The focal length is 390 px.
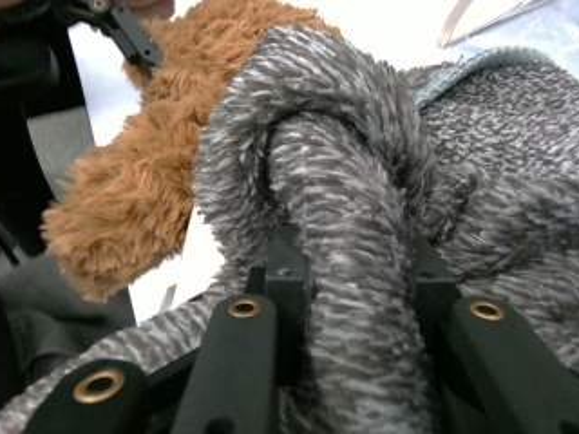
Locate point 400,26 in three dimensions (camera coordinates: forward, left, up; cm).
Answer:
(36.5, -10.5, 18.0)

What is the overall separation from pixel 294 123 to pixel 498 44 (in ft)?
1.06

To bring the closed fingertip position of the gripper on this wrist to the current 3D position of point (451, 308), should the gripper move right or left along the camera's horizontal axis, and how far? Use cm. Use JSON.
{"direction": "right", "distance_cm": 1.9}

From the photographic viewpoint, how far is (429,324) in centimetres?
7.6

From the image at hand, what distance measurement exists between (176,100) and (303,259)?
5.04 inches

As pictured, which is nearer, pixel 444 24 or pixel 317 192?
pixel 317 192

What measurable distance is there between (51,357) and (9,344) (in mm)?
28

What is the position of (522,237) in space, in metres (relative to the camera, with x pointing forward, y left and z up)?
(0.098, -0.059, -0.005)

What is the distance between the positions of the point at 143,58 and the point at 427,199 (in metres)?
0.16

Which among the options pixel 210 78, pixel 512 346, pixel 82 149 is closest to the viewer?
pixel 512 346

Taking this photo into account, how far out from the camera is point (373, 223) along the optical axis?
0.08m

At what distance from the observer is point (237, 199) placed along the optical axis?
9.6cm

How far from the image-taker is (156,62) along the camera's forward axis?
0.19 metres

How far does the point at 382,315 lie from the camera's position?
7.1 cm

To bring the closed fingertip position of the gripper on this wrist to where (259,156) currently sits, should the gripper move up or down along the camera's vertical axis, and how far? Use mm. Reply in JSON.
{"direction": "up", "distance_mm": 23}

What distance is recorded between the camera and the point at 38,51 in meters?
0.39

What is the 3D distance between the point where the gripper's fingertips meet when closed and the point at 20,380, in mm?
257

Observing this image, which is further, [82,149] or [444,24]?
[82,149]

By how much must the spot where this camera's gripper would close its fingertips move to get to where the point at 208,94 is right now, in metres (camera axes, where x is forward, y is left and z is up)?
(0.067, 0.049, 0.064)

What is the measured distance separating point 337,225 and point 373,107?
0.095ft

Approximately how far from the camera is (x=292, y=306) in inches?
2.92

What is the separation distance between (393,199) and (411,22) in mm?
348

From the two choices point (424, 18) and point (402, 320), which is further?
point (424, 18)

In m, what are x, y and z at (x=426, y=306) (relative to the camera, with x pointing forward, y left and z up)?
(0.076, -0.027, -0.018)

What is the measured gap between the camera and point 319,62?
8.8 centimetres

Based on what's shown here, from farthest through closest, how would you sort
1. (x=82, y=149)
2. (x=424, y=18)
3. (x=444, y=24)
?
(x=82, y=149), (x=424, y=18), (x=444, y=24)

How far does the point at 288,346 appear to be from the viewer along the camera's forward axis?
0.07m
